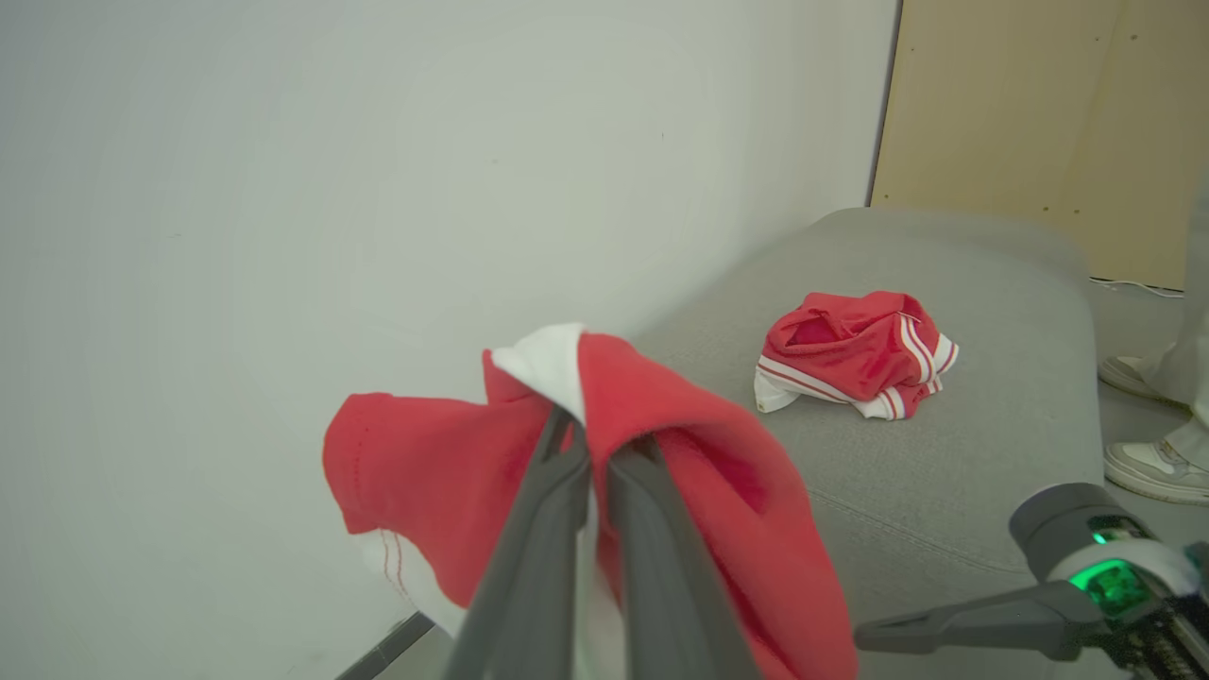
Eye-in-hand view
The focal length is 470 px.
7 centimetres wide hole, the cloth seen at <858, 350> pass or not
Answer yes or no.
no
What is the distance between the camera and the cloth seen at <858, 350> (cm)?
Roughly 42.9 centimetres.
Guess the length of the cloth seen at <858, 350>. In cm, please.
It's about 18.5 centimetres long.
